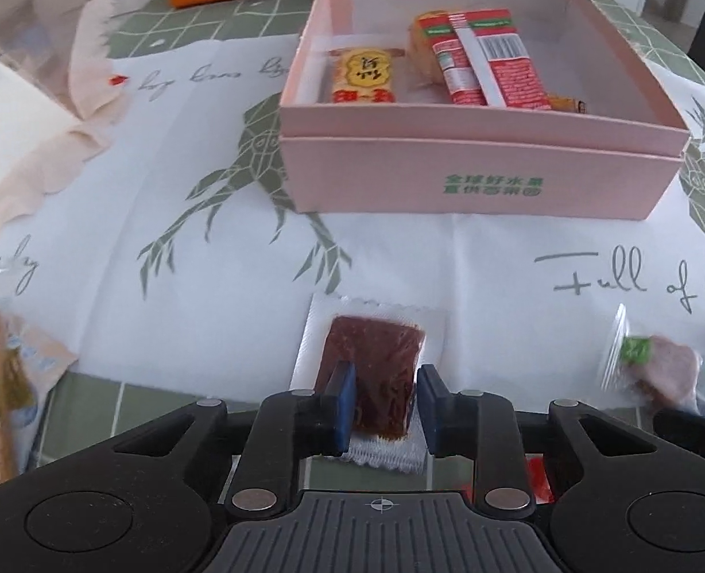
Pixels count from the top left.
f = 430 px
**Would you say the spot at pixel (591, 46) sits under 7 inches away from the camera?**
No.

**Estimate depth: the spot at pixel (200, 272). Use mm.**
Roughly 211 millimeters.

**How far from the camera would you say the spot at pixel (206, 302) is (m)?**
Roughly 0.202 meters.

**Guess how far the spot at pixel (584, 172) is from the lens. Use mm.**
Roughly 179 millimeters.

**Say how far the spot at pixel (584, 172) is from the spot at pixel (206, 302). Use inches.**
Roughly 7.6 inches.

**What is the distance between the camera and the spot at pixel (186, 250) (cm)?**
Roughly 21.8 centimeters.

